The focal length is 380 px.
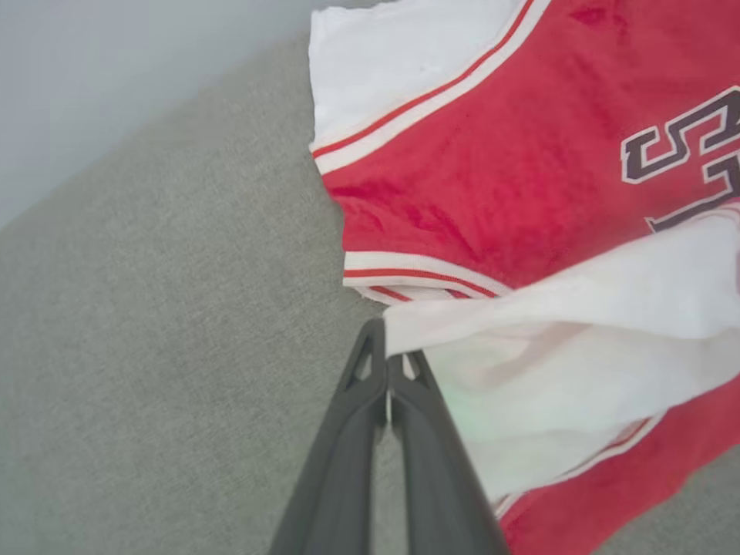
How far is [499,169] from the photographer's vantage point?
18.9 centimetres

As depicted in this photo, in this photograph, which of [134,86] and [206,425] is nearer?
[206,425]

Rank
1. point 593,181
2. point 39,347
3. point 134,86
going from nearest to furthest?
point 593,181 < point 39,347 < point 134,86

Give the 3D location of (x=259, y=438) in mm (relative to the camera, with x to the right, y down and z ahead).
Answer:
(-58, 84, 202)

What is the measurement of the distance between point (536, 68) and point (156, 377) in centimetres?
27.6

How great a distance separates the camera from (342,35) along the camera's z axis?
0.802ft

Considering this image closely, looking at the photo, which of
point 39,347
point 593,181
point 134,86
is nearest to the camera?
point 593,181

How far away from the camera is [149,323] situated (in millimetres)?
232

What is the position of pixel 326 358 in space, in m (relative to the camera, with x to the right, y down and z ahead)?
(-0.022, 0.042, 0.199)

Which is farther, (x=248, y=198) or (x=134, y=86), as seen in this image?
(x=134, y=86)

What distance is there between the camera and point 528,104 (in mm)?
194

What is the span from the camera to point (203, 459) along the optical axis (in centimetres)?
20.9

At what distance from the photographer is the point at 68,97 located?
334 mm

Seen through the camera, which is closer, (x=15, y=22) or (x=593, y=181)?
(x=593, y=181)

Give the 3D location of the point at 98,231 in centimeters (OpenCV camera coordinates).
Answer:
(-18.1, -3.1, 25.7)

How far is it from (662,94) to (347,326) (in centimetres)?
20.0

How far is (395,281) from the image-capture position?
0.183 metres

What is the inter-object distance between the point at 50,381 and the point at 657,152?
0.375 metres

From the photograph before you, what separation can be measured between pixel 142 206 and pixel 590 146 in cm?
26.9

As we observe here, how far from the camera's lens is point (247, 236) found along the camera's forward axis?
8.80 inches

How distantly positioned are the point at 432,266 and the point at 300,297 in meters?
0.075

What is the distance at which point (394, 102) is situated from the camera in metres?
0.211

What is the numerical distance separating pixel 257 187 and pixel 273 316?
0.258ft
